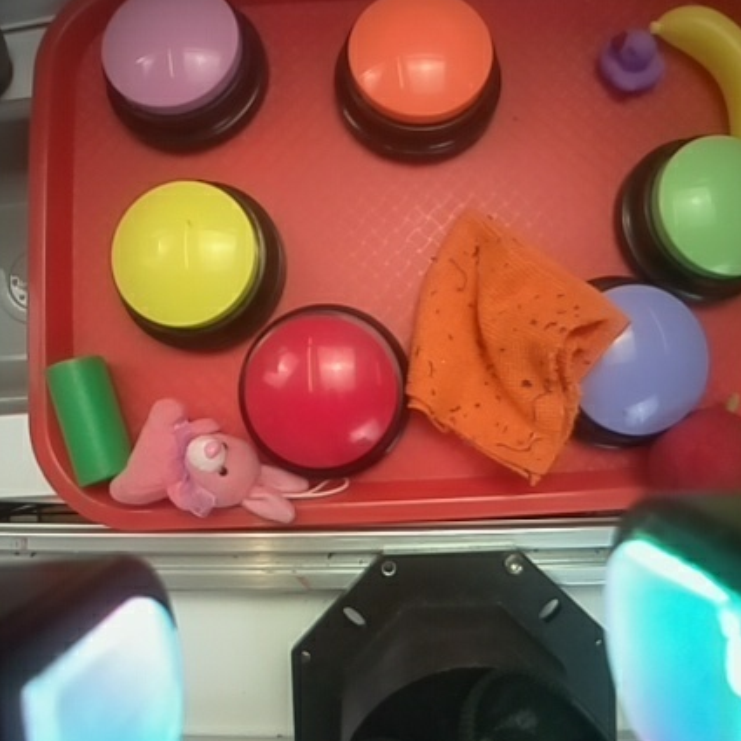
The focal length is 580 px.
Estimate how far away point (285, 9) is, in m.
0.315
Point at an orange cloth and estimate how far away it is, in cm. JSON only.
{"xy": [509, 333], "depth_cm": 26.2}
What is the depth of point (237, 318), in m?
0.285
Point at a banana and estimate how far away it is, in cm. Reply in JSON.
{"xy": [696, 28], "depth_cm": 29.6}
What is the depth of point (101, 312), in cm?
30.3
